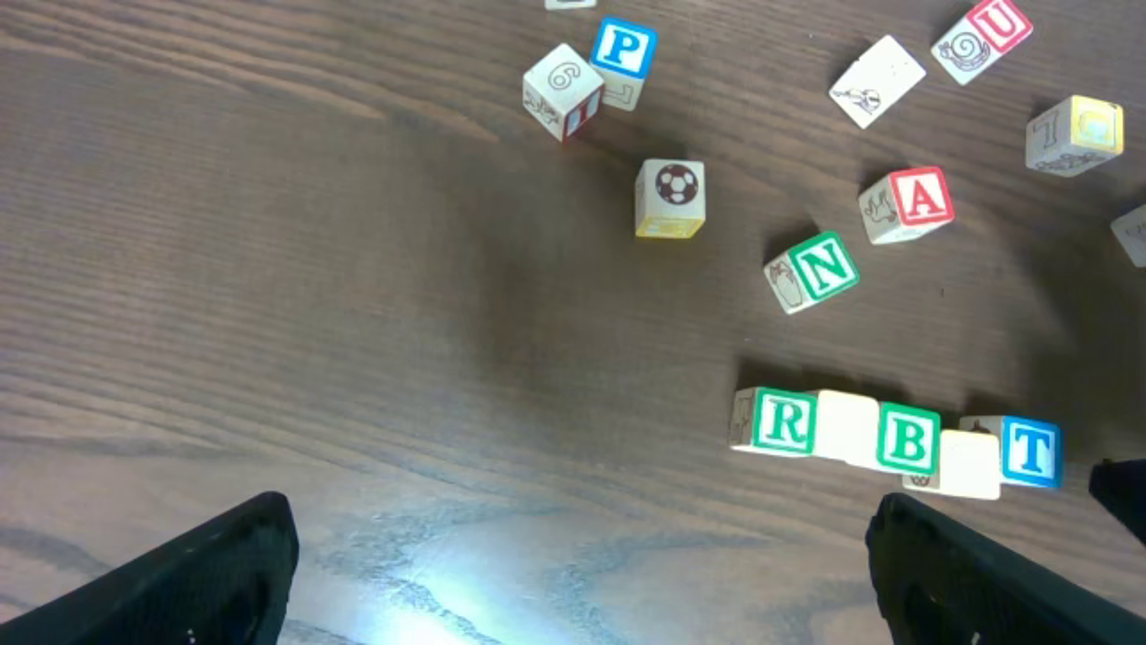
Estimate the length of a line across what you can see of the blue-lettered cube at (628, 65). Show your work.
Actual size ≈ 3.1 cm
Endpoints: (591, 55), (649, 72)
Size in the image = √((649 − 591)² + (72 − 55)²) = 60 px
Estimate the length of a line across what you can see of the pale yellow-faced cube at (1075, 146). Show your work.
Actual size ≈ 4.5 cm
Endpoints: (1075, 95), (1075, 174)
Size in the image = 174 − 95 = 79 px
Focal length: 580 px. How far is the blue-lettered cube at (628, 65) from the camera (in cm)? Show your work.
Depth = focal length × actual size ÷ size in the image = 580 × 3.1 ÷ 60 = 30.0 cm
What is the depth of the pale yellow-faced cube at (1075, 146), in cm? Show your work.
Depth = focal length × actual size ÷ size in the image = 580 × 4.5 ÷ 79 = 33.0 cm
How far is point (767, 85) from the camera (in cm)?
33.3
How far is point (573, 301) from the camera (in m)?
0.30
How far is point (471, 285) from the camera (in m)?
0.30
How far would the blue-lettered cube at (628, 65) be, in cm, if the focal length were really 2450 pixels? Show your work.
Depth = focal length × actual size ÷ size in the image = 2450 × 3.1 ÷ 60 = 126.6 cm
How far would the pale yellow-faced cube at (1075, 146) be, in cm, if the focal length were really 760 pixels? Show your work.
Depth = focal length × actual size ÷ size in the image = 760 × 4.5 ÷ 79 = 43.3 cm
